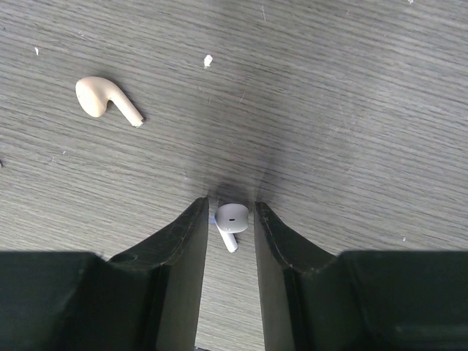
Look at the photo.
I need the distance between the fingertips and the earbud at (231, 216). Use m.
~0.004m.
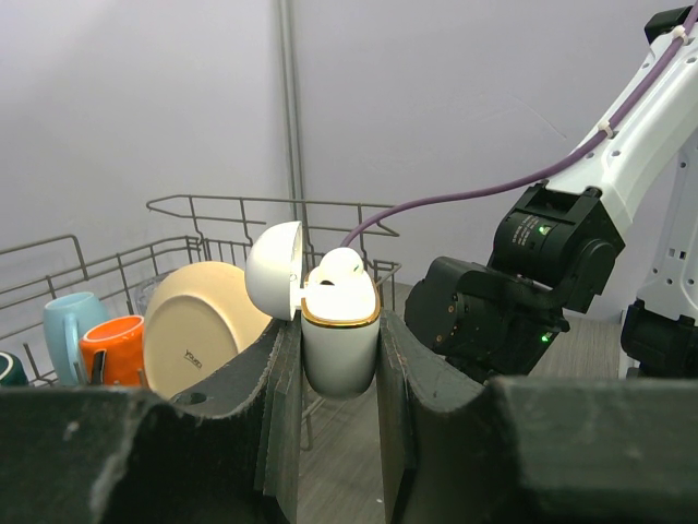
I need the distance between the fingertips and the lid at (275, 261). Use m.
~0.040m.
